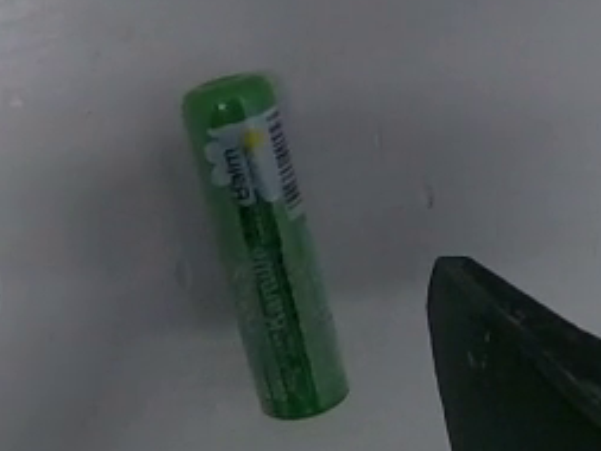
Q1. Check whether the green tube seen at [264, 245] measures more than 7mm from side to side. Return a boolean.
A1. True

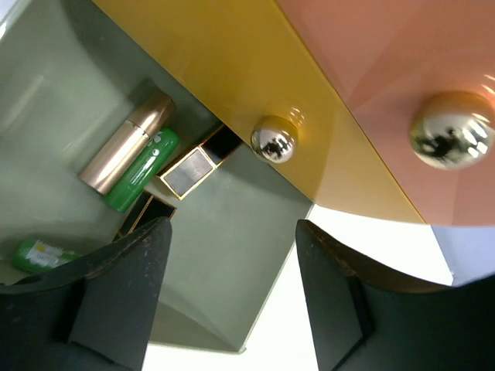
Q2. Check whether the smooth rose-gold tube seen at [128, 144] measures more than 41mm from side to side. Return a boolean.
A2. False

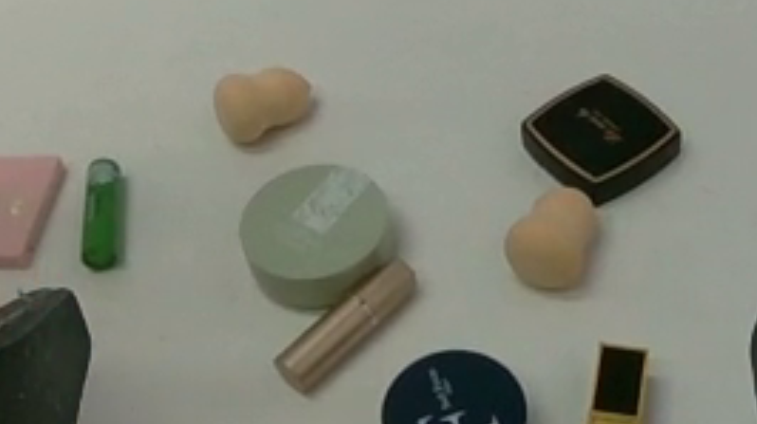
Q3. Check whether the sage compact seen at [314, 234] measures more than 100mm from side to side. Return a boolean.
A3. False

